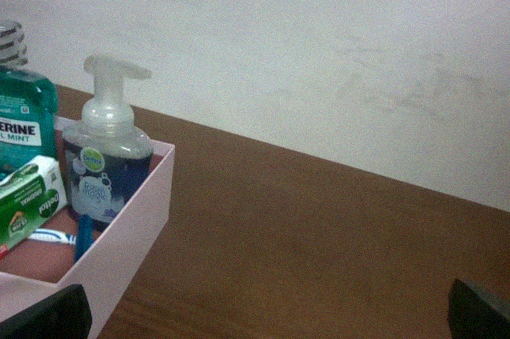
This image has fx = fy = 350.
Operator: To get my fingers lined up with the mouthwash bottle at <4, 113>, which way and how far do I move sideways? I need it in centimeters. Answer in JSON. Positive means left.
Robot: {"left_cm": 22.5}
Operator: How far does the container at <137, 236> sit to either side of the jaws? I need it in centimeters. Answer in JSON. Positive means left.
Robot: {"left_cm": 10.0}
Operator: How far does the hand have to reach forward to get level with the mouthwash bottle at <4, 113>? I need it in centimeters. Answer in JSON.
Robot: {"value_cm": 22.8}
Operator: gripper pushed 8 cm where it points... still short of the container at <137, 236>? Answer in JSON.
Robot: {"value": true}
